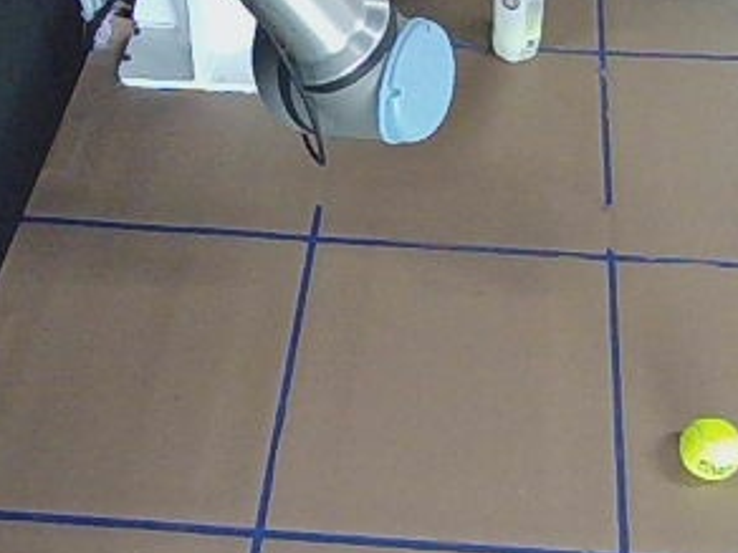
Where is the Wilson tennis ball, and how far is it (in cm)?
(711, 448), 101.9 cm
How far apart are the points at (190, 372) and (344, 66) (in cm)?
47.5
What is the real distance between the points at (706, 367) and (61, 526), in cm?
76.9
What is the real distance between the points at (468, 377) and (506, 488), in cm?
14.6
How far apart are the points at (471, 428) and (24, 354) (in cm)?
55.6
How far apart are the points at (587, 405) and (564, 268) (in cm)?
19.8
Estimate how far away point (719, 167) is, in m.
1.328
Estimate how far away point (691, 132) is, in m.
1.368
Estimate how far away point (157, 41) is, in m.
1.450
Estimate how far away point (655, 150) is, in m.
1.348
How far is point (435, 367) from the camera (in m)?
1.138
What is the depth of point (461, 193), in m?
1.299
